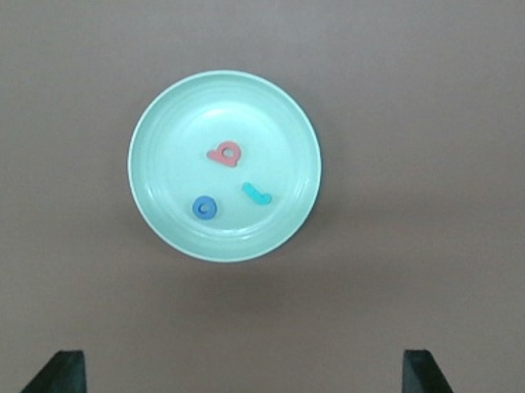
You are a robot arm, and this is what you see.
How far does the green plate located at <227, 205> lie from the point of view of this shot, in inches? 22.6
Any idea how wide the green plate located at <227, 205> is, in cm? 19.7
